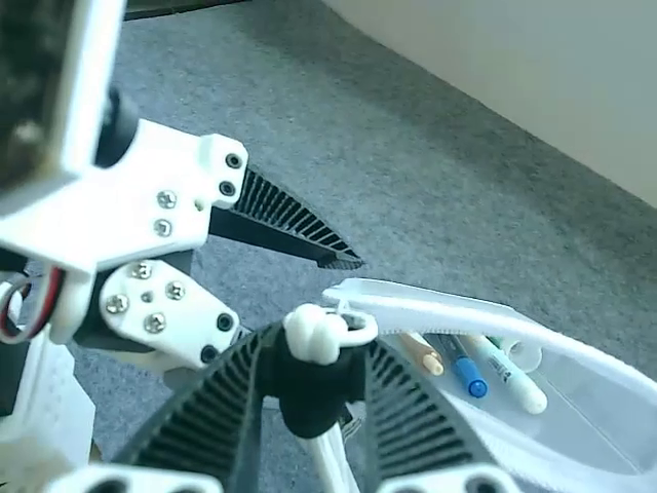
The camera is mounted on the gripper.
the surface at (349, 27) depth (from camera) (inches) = 26.1
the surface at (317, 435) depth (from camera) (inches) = 4.9
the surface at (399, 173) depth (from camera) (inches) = 17.9
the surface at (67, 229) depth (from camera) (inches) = 4.2
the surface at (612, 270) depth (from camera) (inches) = 15.5
